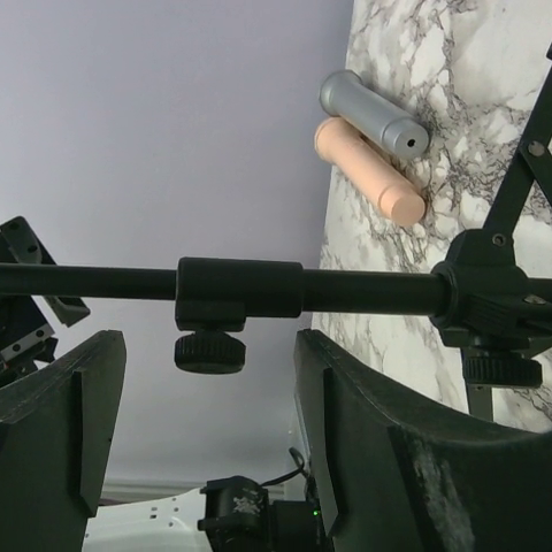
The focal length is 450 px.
> Tell me how wide the knob near 200,351 is.
About 1.3cm.
> Can u tell how long the knob near 200,351 is
About 2.1cm.
